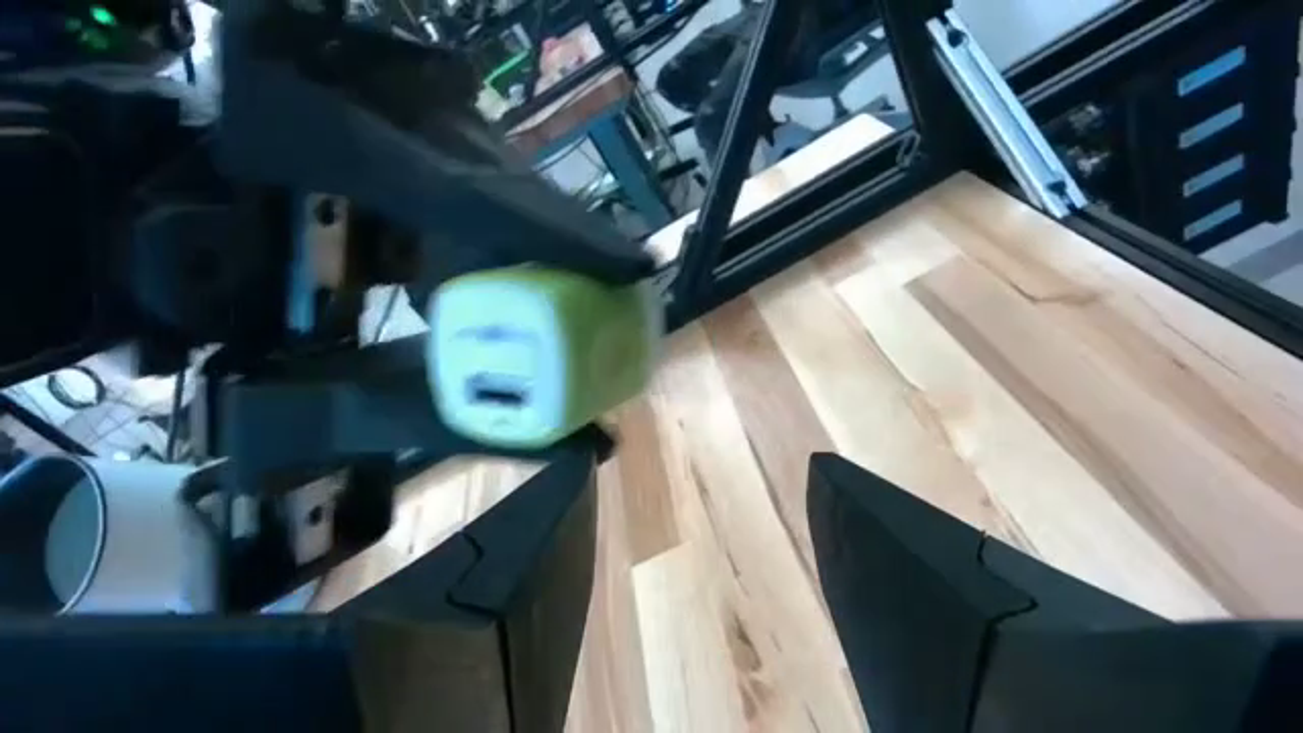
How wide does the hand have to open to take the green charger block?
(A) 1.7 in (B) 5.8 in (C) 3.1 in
A
